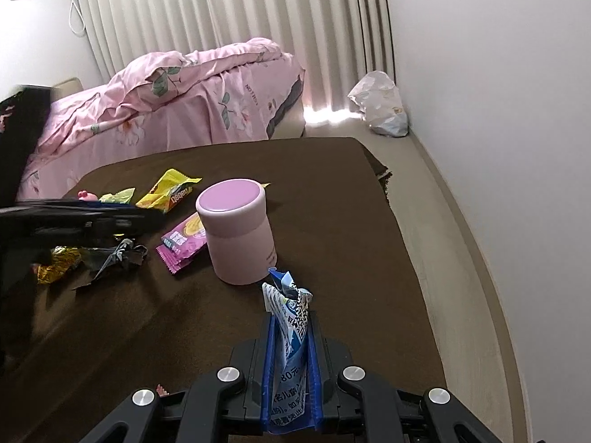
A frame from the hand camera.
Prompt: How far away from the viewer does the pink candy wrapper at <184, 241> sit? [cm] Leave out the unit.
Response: 23.0

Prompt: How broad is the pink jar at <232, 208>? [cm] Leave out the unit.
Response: 4.5

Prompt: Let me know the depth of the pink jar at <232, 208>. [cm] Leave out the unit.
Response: 17.0

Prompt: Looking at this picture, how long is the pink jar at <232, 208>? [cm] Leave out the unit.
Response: 7.8

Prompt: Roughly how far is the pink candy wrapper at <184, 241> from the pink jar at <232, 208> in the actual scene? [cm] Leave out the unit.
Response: 8.4

